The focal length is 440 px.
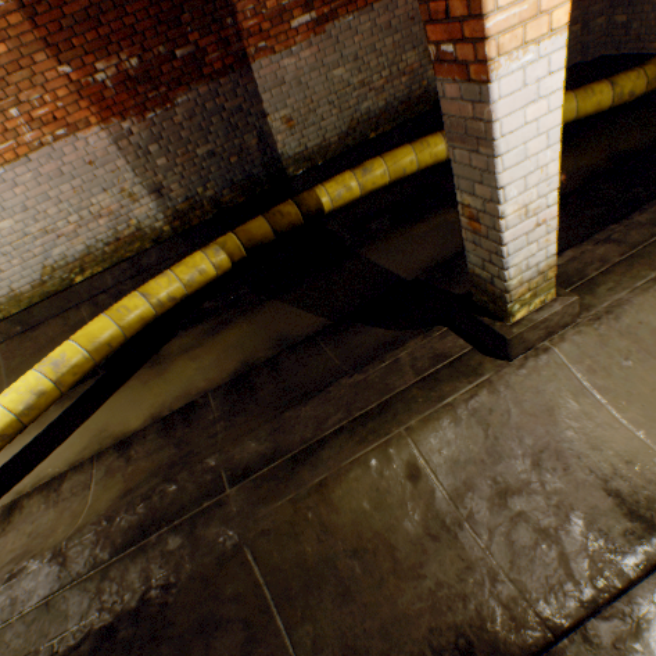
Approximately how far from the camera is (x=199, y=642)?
2526 mm

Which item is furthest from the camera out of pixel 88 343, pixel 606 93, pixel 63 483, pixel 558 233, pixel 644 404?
pixel 606 93

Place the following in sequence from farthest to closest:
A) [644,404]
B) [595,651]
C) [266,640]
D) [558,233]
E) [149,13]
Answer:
[149,13] → [558,233] → [644,404] → [266,640] → [595,651]

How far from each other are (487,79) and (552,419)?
2.09 m

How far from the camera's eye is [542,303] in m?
3.18

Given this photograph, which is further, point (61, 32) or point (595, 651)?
point (61, 32)

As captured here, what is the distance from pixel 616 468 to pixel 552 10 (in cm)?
252

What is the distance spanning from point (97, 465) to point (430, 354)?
333cm

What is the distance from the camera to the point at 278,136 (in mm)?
6810

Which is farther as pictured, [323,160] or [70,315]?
[323,160]

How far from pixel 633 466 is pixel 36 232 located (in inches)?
279

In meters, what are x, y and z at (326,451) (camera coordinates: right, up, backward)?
(0.00, -0.88, -3.08)

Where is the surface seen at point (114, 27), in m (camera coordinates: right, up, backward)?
(-2.47, 3.46, -5.46)

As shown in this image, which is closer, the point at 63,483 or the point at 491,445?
the point at 491,445

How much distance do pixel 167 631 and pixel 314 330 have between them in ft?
10.4

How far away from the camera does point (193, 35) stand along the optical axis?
5832mm

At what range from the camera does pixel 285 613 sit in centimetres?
254

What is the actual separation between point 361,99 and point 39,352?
599 cm

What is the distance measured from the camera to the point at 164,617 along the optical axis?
260 cm

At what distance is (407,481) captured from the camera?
283 cm

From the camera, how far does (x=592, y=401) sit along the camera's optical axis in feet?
9.65

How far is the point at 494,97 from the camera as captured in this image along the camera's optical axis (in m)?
2.26

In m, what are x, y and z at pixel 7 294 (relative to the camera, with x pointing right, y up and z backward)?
(-4.44, 0.43, -6.34)
